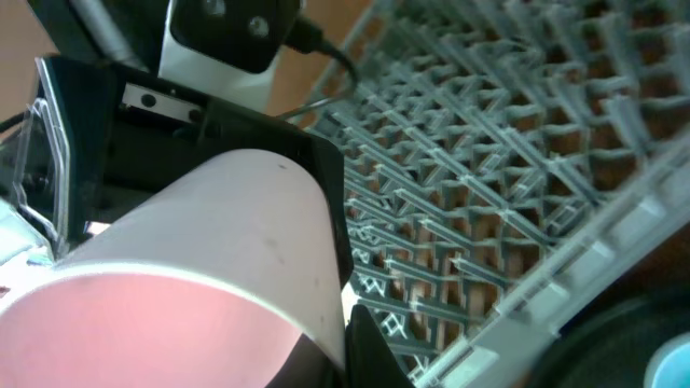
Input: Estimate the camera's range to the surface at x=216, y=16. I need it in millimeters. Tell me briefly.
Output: Looks like 143 mm.
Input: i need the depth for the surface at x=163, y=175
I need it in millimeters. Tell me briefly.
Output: About 150 mm.
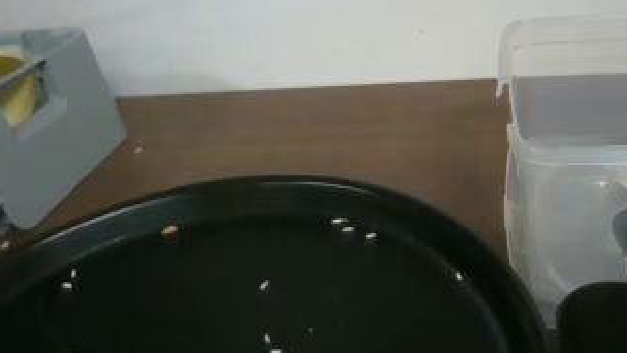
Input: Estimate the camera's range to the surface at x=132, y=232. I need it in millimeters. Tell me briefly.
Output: Looks like 460 mm.
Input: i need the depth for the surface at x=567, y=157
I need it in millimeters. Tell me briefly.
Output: About 262 mm.
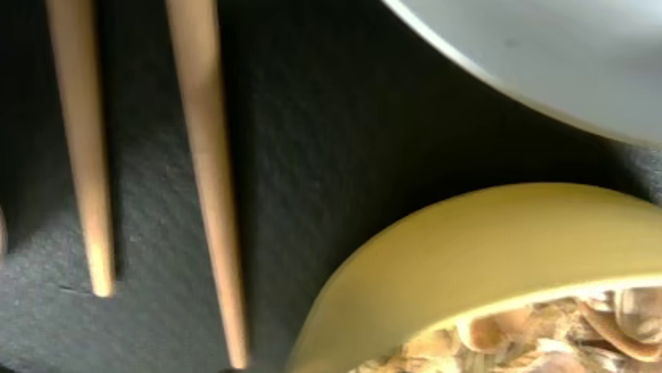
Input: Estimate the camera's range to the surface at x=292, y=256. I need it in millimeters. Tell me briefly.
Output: Looks like 121 mm.
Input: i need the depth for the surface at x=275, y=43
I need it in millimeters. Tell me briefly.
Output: About 96 mm.
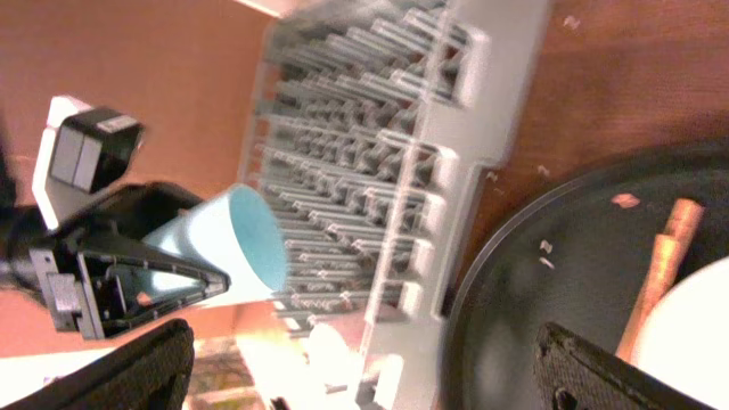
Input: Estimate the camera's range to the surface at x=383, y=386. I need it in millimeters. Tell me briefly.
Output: Looks like 346 mm.
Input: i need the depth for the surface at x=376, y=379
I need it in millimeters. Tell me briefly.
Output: About 343 mm.
